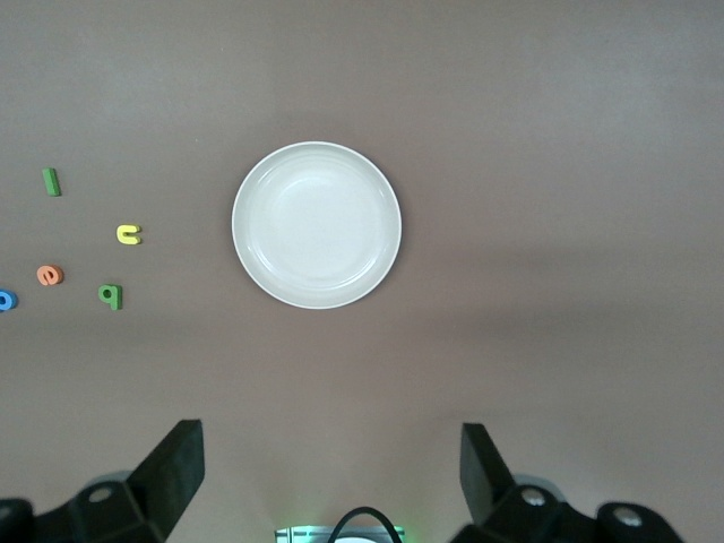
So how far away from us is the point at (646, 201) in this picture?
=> 53.7 centimetres
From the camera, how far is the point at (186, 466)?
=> 13.5 centimetres
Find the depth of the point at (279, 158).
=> 50.0 centimetres
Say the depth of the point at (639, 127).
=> 51.4 centimetres
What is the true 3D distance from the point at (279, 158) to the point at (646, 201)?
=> 44.9 centimetres
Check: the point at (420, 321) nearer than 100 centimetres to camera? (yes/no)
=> yes
